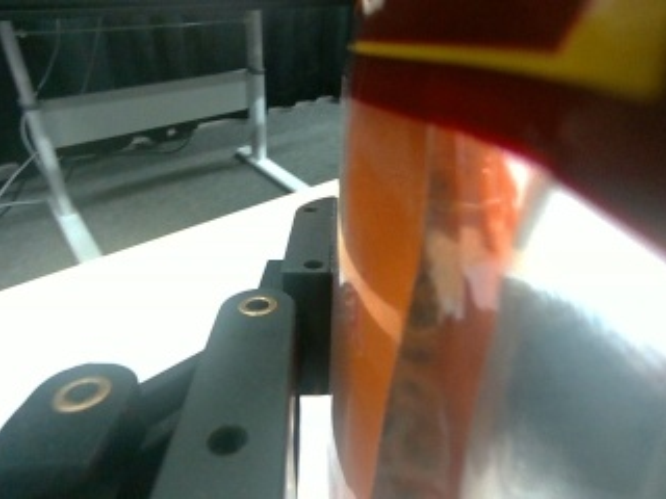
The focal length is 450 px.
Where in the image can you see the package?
(454, 290)

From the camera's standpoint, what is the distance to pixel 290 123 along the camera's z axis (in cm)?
233.6

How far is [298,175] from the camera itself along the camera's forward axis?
186.2cm

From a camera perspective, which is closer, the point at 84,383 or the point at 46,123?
the point at 84,383

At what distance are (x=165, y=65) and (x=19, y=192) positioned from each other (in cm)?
73.9

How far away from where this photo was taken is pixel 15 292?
326mm

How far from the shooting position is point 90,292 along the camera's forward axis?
326mm

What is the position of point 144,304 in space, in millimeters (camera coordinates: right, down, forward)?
(-127, 38, 312)

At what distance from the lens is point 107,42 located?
167.5cm

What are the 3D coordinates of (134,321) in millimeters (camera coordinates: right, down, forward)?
(-129, 47, 299)

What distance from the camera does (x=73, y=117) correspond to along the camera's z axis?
1513 mm

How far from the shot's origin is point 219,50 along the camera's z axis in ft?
6.339

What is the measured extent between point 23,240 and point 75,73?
624 millimetres

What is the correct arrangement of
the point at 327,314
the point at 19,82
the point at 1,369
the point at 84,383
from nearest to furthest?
the point at 84,383 < the point at 327,314 < the point at 1,369 < the point at 19,82

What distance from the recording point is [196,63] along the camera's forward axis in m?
1.908

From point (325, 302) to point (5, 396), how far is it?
0.253m

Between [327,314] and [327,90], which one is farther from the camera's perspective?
[327,90]

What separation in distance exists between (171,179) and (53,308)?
1.658 m
